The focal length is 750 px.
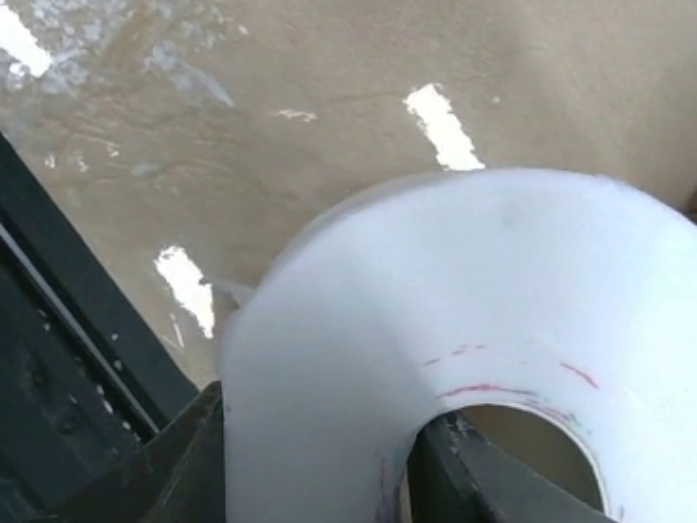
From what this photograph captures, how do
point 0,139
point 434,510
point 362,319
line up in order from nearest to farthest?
point 434,510, point 362,319, point 0,139

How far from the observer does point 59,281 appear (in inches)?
9.09

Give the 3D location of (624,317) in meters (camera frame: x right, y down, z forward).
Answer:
(0.050, 0.010, 0.135)

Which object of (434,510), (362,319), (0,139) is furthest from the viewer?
(0,139)

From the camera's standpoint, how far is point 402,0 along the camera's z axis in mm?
228

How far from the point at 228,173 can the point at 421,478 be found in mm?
137

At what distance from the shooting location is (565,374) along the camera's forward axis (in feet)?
0.439

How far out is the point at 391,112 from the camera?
0.764 feet

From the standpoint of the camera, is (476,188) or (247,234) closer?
(476,188)

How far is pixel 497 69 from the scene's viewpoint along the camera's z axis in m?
0.234

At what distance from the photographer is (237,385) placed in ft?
0.415

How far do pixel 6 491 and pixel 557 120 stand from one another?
21.2 centimetres

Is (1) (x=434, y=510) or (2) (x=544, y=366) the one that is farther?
(2) (x=544, y=366)

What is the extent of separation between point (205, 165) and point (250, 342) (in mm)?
114

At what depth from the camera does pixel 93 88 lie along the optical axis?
0.224 meters

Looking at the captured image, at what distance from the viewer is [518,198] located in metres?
0.136

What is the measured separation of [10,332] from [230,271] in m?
0.071

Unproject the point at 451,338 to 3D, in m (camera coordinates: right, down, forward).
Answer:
(0.018, 0.014, 0.131)

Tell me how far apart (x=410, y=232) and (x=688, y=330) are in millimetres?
54

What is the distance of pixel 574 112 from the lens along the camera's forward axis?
0.238 m

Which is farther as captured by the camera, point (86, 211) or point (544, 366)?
point (86, 211)

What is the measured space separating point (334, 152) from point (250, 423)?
12.4 cm

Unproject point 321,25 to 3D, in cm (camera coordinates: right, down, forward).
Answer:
(-0.8, -7.0, 22.7)
